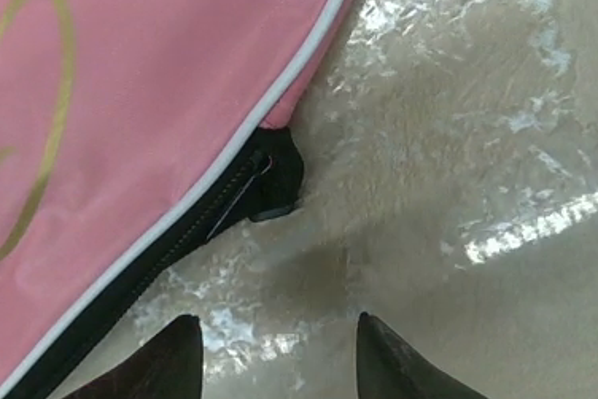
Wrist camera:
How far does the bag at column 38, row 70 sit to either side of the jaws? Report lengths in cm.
5.8 to the left
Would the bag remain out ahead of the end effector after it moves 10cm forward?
no
